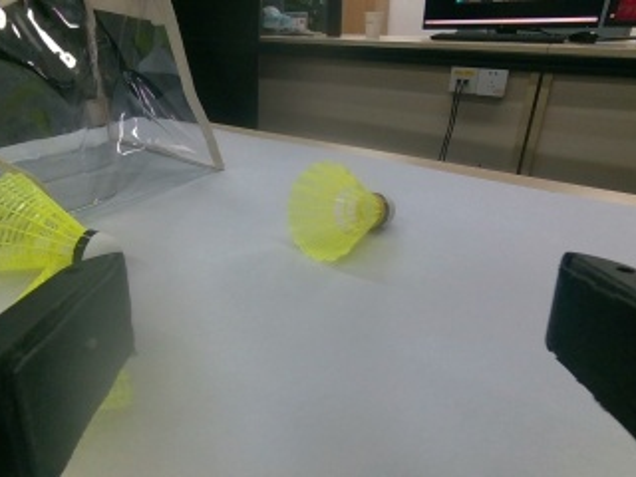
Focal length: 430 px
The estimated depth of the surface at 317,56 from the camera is 5.4 feet.
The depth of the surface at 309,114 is 5.8 feet.
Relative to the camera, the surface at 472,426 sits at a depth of 0.6 feet.
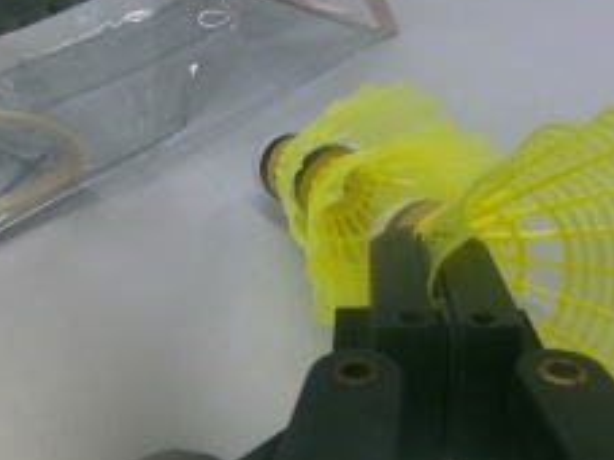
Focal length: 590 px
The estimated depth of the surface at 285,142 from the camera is 0.7 feet.
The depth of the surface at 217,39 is 1.2 feet.
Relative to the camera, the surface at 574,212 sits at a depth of 0.5 feet.
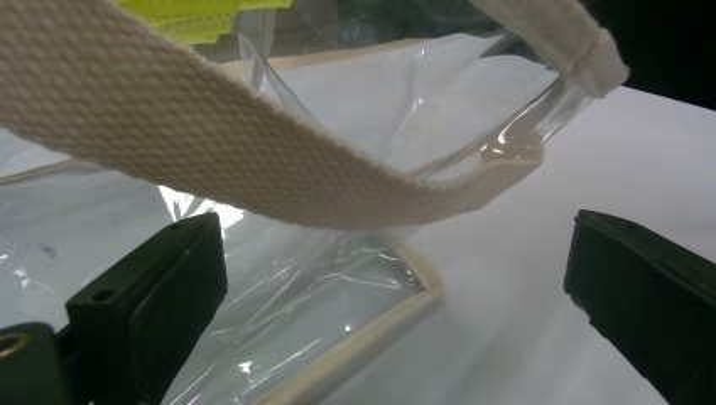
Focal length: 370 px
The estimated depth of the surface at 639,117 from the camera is 1.4 feet.
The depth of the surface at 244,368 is 0.5 feet.
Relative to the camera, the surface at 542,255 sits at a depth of 0.8 feet.
